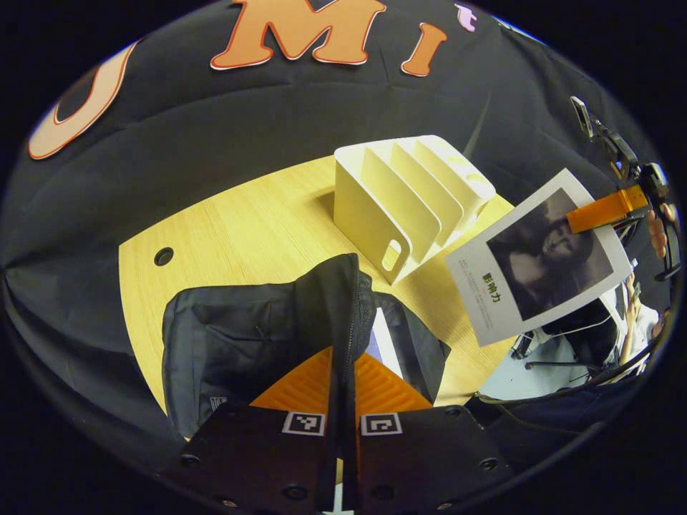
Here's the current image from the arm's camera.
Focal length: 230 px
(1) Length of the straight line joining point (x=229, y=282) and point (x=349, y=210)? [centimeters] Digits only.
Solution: 29.2
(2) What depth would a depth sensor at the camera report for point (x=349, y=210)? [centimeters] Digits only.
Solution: 45.1
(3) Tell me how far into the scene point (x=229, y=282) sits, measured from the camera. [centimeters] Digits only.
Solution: 41.6
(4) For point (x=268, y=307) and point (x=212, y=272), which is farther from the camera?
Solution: point (x=212, y=272)
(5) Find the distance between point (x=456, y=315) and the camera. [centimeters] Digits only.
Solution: 42.0
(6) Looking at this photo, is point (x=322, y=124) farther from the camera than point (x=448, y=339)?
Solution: Yes
